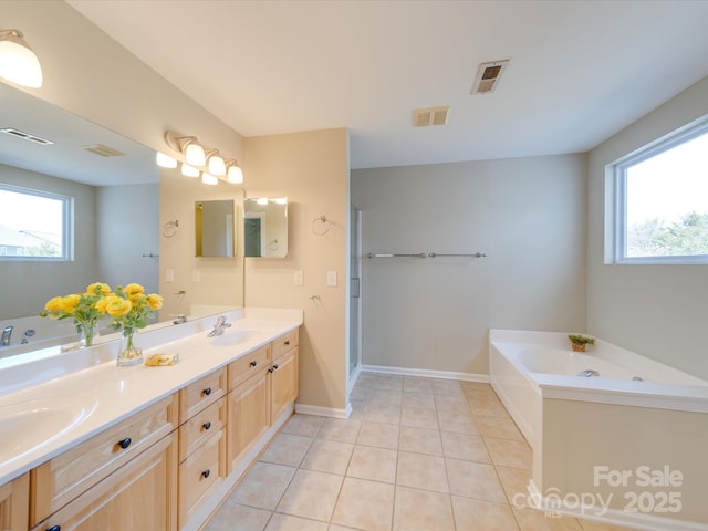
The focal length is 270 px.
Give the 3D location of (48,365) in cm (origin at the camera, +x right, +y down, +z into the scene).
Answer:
(-128, 42, 112)

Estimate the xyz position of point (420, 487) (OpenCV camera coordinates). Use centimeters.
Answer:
(40, 133, 161)

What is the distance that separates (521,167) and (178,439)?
3.64 m

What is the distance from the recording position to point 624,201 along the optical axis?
246cm

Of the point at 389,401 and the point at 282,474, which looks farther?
the point at 389,401

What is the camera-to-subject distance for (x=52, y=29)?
117cm

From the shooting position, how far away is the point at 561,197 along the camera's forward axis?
284 cm

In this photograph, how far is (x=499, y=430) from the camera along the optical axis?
2160mm

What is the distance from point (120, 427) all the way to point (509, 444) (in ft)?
7.79

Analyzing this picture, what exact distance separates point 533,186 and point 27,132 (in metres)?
3.80

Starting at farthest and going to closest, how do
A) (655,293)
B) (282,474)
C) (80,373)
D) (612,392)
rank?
(655,293), (282,474), (612,392), (80,373)

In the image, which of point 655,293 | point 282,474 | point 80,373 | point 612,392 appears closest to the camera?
point 80,373

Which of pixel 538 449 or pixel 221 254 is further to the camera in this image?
pixel 221 254

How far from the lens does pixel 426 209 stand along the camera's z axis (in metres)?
3.17

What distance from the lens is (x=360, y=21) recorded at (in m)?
1.29

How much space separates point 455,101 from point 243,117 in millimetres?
1614

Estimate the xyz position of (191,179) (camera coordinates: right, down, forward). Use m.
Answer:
(-1.19, -0.63, 1.97)

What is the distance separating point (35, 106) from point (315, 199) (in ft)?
5.17

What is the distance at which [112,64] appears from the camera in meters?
1.41

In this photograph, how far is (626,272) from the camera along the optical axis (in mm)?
2289

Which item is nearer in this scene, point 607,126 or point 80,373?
point 80,373

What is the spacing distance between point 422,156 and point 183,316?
2701 mm

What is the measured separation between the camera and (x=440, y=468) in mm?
1763
